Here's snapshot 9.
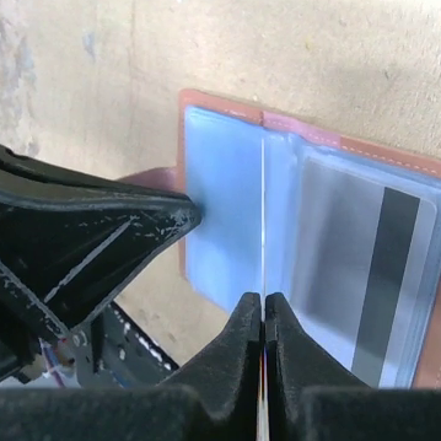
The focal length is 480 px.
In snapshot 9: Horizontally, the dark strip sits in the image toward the right.
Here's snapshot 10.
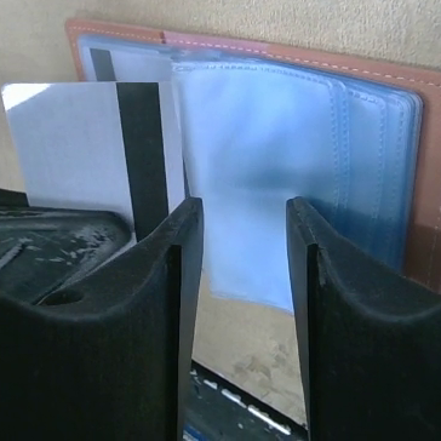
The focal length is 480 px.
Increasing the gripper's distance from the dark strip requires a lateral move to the right.
